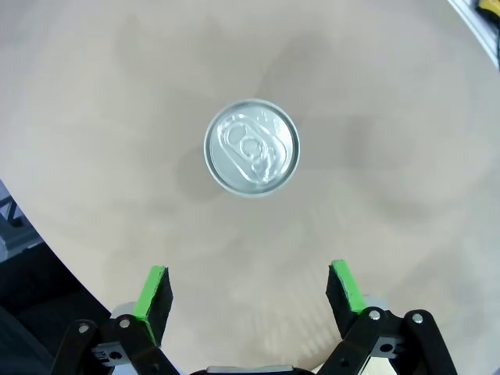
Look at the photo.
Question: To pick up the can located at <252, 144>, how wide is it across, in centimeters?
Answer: 5.2

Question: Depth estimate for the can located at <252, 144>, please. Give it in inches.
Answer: 6.0

